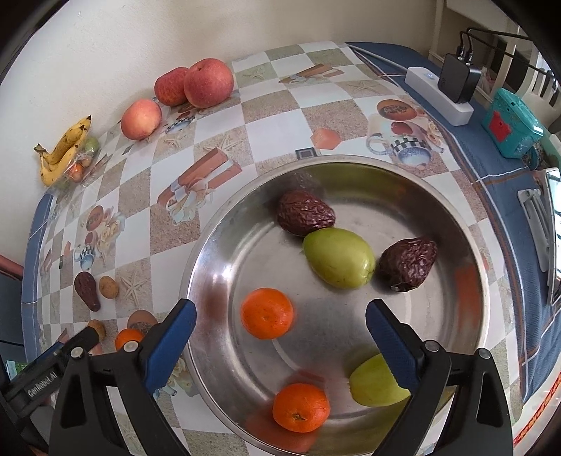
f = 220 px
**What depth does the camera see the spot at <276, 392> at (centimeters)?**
14 cm from the camera.

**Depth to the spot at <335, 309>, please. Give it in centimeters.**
Approximately 16 cm.

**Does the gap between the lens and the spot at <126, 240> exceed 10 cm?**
yes

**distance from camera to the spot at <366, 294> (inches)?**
Maybe 6 in.

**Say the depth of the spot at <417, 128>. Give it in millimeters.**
Looks like 184 mm.

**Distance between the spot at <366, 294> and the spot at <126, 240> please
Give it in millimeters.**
Roughly 267 mm.

